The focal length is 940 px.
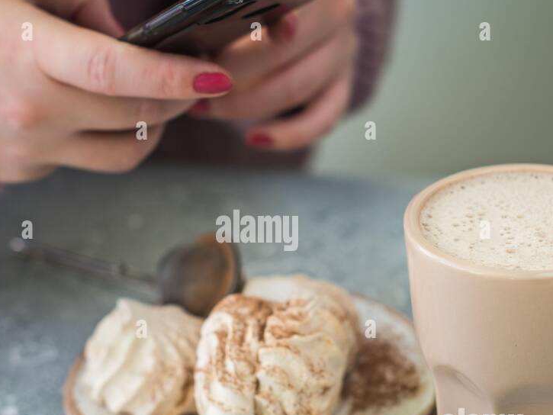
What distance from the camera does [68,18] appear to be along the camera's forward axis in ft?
2.48

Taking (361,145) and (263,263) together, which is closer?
(263,263)

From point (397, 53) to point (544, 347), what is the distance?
1.70 m

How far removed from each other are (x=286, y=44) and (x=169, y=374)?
346 millimetres

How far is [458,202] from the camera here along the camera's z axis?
1.71ft

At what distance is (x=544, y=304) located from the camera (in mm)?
439

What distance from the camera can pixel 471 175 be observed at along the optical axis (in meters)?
0.54

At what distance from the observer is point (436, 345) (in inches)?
19.0

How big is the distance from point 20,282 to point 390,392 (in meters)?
0.39

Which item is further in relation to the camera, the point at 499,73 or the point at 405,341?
the point at 499,73

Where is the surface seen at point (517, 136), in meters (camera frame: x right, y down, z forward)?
(0.53, -0.15, 2.07)

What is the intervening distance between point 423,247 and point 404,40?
168cm

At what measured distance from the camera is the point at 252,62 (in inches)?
31.7

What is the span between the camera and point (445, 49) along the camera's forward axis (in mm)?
2074

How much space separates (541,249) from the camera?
1.54 feet

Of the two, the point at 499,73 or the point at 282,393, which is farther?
the point at 499,73

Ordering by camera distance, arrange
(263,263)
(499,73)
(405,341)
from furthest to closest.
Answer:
(499,73)
(263,263)
(405,341)

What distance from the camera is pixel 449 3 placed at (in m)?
2.02

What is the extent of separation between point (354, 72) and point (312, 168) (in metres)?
0.85

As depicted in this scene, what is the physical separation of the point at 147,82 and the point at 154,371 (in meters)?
0.19

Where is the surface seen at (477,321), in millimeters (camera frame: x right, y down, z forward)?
(98, 55, 455)

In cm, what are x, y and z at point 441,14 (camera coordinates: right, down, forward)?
(35, -41, 204)

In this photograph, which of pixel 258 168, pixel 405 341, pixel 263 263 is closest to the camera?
pixel 405 341
